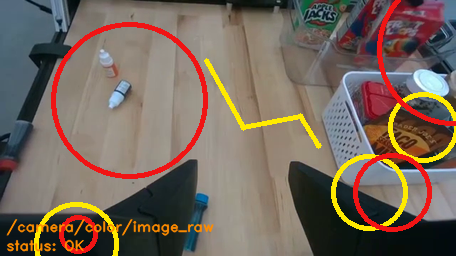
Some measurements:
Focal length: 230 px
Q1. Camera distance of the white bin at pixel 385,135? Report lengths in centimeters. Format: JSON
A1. {"result_cm": 28.5}

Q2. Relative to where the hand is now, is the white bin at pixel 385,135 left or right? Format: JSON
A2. {"result": "right"}

